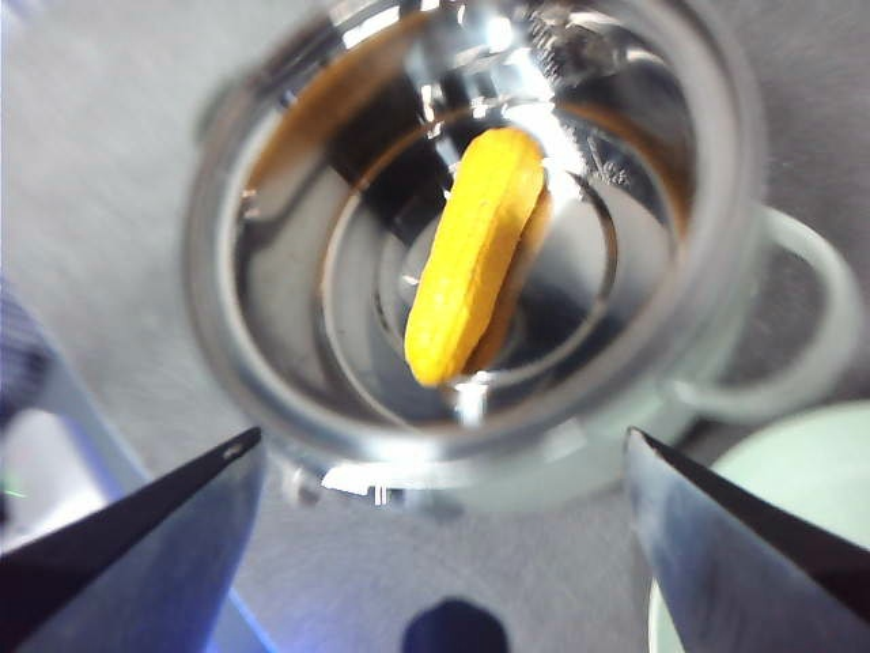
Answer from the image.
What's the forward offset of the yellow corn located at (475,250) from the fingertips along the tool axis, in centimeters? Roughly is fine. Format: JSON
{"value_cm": 17}
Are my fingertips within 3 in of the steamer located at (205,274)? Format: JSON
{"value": false}
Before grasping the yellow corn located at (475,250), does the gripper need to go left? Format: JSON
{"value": false}
